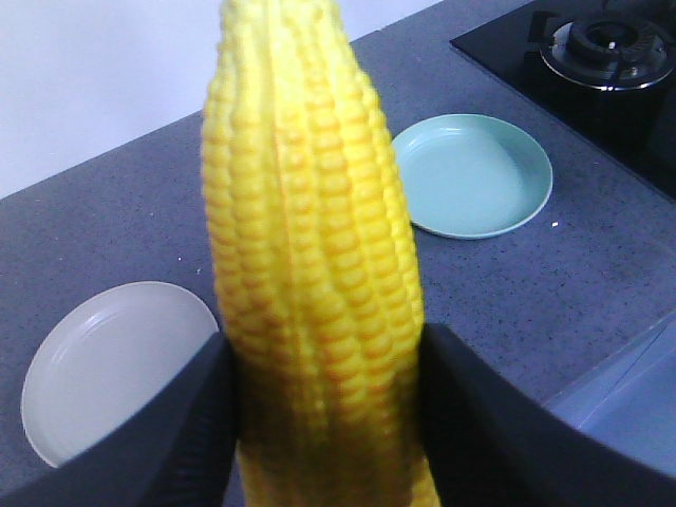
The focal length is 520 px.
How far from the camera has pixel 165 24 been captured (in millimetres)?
662

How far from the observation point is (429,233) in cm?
58.3

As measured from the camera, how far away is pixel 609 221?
0.576m

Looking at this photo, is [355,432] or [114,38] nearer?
[355,432]

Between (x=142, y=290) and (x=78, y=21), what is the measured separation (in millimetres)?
326

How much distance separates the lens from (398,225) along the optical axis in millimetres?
103

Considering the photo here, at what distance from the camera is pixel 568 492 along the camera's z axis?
61 mm

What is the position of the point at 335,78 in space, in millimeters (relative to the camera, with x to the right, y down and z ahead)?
(2, -28, 94)

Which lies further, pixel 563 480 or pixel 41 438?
pixel 41 438

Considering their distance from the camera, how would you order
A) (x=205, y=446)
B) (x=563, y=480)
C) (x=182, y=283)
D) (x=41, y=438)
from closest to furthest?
(x=563, y=480)
(x=205, y=446)
(x=41, y=438)
(x=182, y=283)

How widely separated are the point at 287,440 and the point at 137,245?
1.941 feet

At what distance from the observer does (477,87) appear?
28.84 inches

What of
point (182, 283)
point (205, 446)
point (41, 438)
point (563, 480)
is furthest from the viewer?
point (182, 283)

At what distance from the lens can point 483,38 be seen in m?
0.794

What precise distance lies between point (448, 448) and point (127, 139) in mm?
754

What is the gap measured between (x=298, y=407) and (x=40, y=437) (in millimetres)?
491

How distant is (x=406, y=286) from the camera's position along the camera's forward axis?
105 mm

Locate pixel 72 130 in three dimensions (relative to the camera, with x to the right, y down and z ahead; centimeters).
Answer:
(-33.4, -13.5, 69.4)

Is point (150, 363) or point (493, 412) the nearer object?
point (493, 412)

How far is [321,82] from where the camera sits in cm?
9.3

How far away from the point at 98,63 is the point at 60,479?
0.681 metres

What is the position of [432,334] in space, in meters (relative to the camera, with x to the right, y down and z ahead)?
(0.022, 0.021, 0.107)

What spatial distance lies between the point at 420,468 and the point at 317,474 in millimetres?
23
